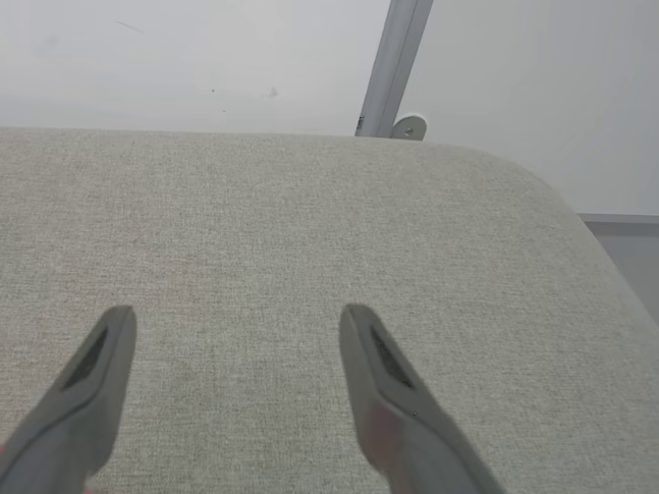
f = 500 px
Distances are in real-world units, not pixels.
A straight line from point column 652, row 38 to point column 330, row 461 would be 67 centimetres long.
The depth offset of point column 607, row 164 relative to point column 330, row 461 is 58 centimetres.
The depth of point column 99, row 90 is 49 centimetres.
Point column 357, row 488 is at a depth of 23 centimetres.
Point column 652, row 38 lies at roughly 67 centimetres from the camera.
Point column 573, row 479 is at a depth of 26 centimetres.
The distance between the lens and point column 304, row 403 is 24 centimetres.
